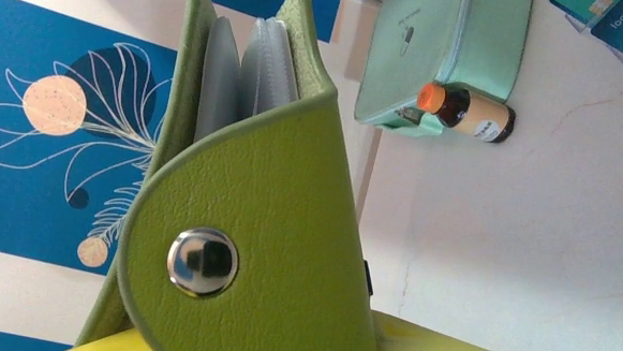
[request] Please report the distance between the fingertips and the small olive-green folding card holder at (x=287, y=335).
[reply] 3.5 cm.
